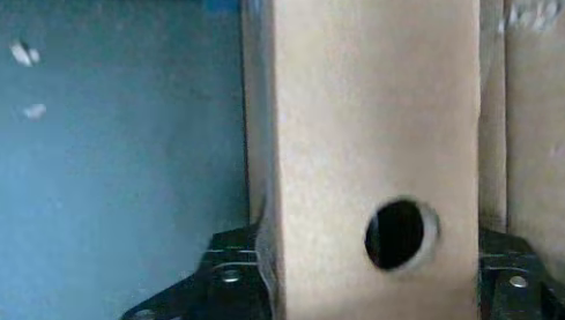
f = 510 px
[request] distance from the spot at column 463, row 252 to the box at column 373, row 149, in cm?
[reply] About 3.3 cm apart.
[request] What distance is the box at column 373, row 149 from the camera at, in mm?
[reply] It's 114 mm away.
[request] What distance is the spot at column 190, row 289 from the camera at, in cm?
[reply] Estimated at 11.7 cm.
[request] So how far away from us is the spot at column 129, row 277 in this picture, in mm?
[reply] Its depth is about 237 mm.
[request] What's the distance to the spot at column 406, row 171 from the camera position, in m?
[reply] 0.114 m or so.
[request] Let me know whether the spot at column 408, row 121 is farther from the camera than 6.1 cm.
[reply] Yes.
